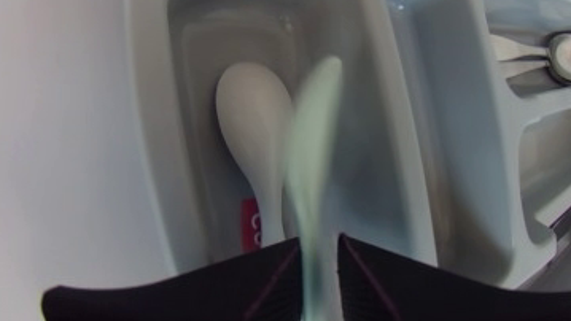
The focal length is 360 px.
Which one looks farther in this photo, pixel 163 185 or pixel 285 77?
pixel 285 77

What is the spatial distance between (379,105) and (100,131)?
87 millimetres

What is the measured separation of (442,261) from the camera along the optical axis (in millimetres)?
134

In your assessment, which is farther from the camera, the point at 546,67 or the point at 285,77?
the point at 546,67

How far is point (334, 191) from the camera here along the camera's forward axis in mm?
119

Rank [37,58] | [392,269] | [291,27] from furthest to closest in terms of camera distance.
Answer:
1. [291,27]
2. [37,58]
3. [392,269]

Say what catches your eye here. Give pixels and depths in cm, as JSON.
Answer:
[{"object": "pale green spoon", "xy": [309, 134], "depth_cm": 10.8}, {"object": "white spoon", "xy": [250, 119], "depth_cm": 10.8}]

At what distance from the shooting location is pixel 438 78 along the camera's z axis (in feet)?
0.437

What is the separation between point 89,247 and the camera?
0.102 meters

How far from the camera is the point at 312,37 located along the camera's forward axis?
0.116 metres

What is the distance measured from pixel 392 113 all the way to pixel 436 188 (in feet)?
0.193

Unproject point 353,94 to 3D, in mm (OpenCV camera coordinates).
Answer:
(21, -20, 107)

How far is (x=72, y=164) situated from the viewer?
10.1cm

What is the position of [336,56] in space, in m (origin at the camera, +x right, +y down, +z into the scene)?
(0.016, -0.033, 0.110)

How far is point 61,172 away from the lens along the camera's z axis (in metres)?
0.099

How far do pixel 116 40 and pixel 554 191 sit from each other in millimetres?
248

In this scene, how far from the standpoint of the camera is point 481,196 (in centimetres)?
12.8

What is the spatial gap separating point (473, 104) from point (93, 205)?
5.46 inches
